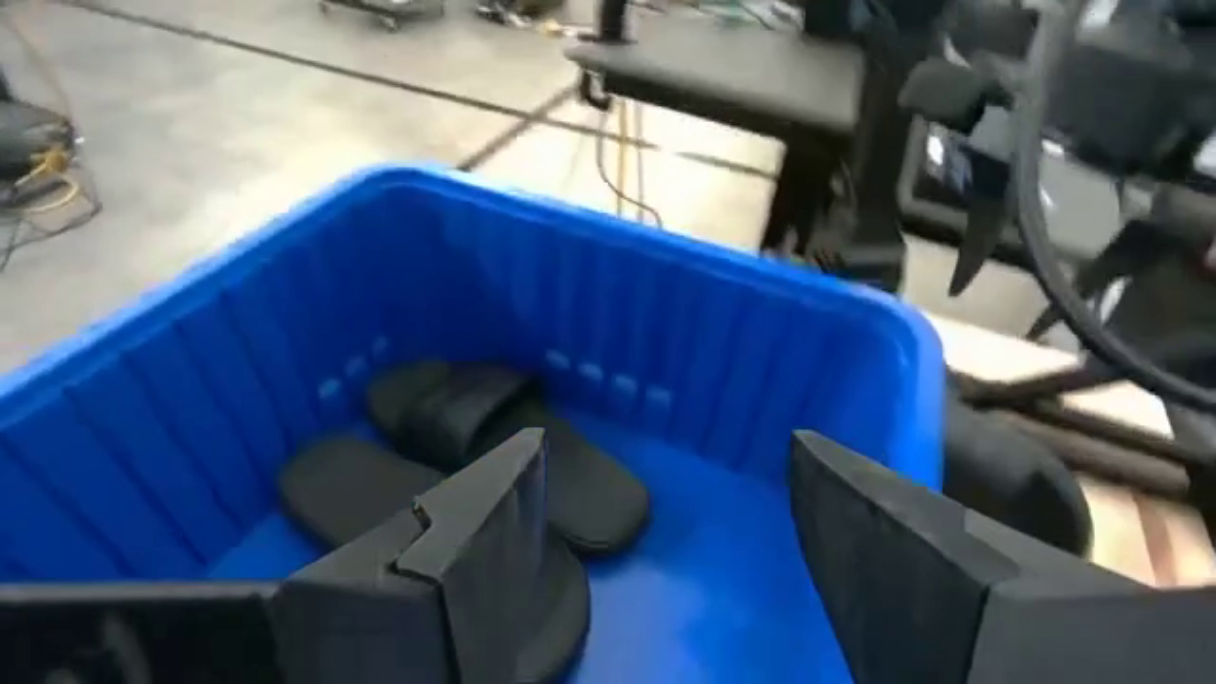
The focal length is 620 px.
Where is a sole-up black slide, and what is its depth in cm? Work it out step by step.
Pixel: (445, 409)
Endpoints: (388, 372), (647, 517)
Size in pixels = √((647 − 388)² + (517 − 372)²) = 297 px
Actual size ≈ 25.4 cm
Depth = focal length × actual size / size in pixels = 620 × 25.4 / 297 = 53.0 cm
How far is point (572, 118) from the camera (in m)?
3.096
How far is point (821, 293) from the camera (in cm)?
40.4
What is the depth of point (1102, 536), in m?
0.510
